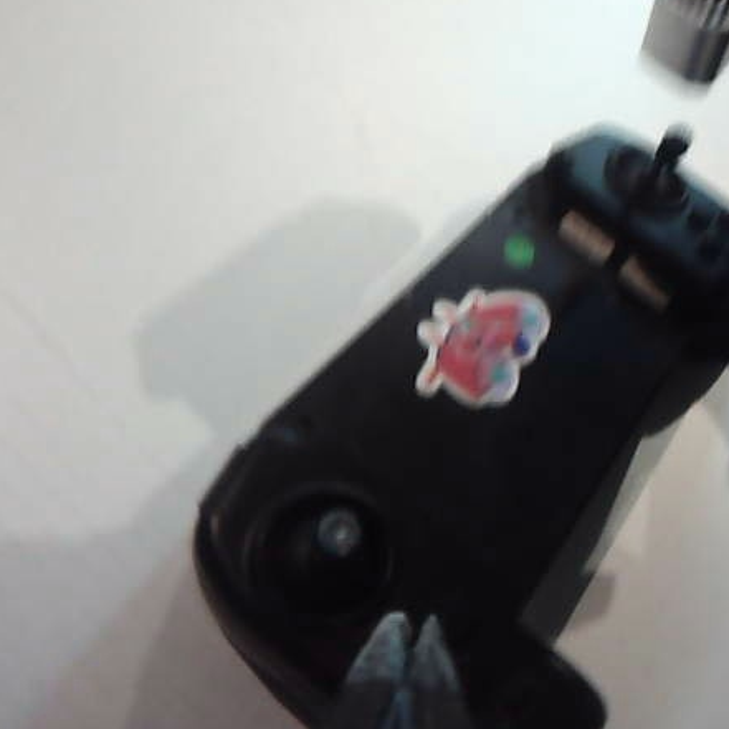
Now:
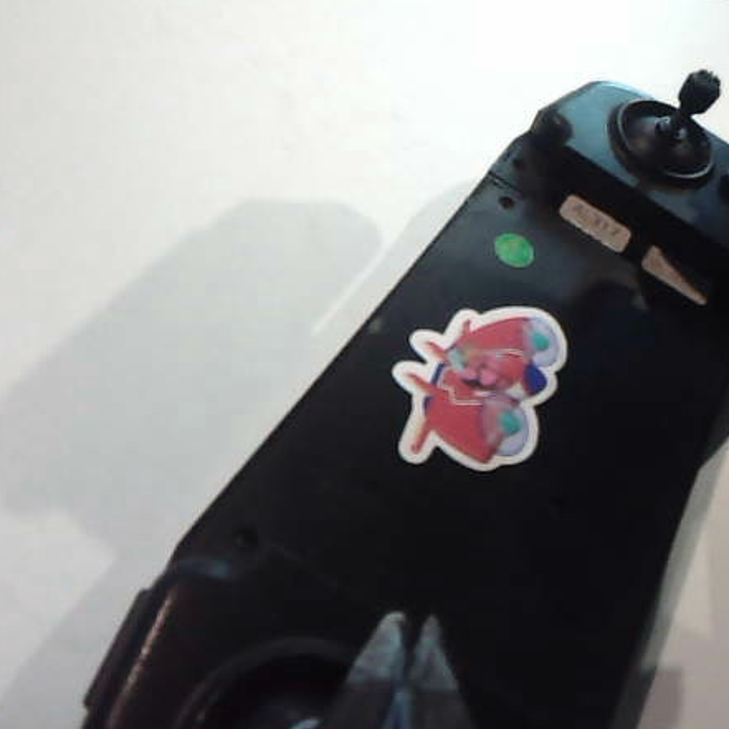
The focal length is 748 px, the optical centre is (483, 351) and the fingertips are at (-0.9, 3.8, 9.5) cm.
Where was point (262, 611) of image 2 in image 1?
[315, 467]
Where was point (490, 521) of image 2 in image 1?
[474, 441]
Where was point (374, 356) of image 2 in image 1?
[404, 315]
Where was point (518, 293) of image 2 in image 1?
[518, 282]
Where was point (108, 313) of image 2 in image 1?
[216, 272]
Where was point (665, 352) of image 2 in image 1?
[626, 339]
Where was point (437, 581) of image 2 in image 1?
[432, 473]
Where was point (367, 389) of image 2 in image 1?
[397, 338]
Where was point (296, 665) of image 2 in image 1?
[333, 501]
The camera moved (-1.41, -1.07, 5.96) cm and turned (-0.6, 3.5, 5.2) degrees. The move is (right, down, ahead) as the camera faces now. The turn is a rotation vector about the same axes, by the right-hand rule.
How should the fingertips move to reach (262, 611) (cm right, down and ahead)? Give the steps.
Match in image 1: (315, 467)
Lens distortion: small
Corrected for the turn = (315, 467) rotated by (0.6, -3.5, -5.2) degrees = (278, 478)
Shift in y = 478 - 611 = -133 px
Pixels from centre = 478 - 351 = 127 px
Depth = (focal length · move down - pixels from centre · move ahead) / shift = (748 · (-1.07) - 127 · 5.96) / (-133) = (-800.36 - 756.92) / (-133) = -1557.28 / (-133) = 11.7 cm
Right of the camera = (x - centre x) · depth / focal length = (262 - 483) · 11.7 / 748 = -3.5 cm
Down from the camera = (y - centre y) · depth / focal length = (611 - 351) · 11.7 / 748 = 4.1 cm
Offset = (right, down, depth) - fingertips = (-3.5, 4.1, 11.7) - (-0.9, 3.8, 9.5) = (-2.6, 0.3, 2.2) cm
Between the fingers? no
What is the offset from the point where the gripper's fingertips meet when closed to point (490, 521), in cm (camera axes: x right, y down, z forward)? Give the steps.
Match in image 1: (474, 441)
Lens distortion: small
Corrected for the turn = (474, 441) rotated by (0.6, -3.5, -5.2) degrees = (436, 436)
Shift in y = 436 - 521 = -85 px
Pixels from centre = 436 - 351 = 85 px
Depth = (focal length · move down - pixels from centre · move ahead) / shift = (748 · (-1.07) - 85 · 5.96) / (-85) = (-800.36 - 506.6) / (-85) = -1306.96 / (-85) = 15.4 cm
Right of the camera = (x - centre x) · depth / focal length = (490 - 483) · 15.4 / 748 = 0.1 cm
Down from the camera = (y - centre y) · depth / focal length = (521 - 351) · 15.4 / 748 = 3.5 cm
Offset = (right, down, depth) - fingertips = (0.1, 3.5, 15.4) - (-0.9, 3.8, 9.5) = (1.0, -0.3, 5.9) cm
Between the fingers? no
